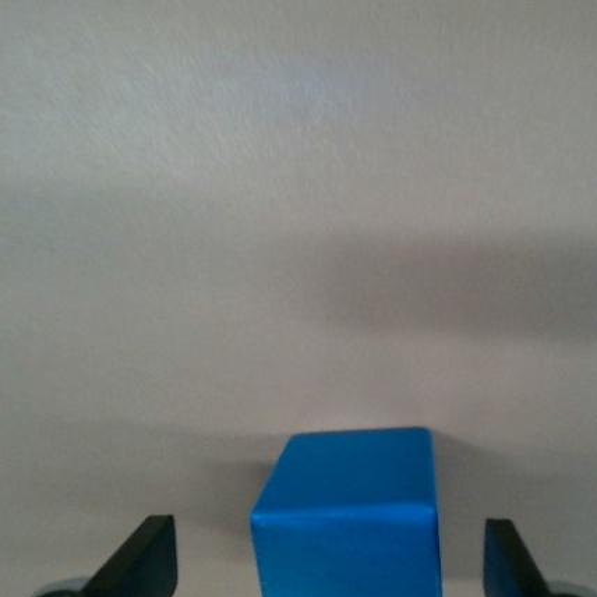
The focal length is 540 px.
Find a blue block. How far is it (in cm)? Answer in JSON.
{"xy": [345, 530], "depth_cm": 13.9}
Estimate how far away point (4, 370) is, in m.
0.186
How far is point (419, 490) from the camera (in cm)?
14.5
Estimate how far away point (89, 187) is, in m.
0.167
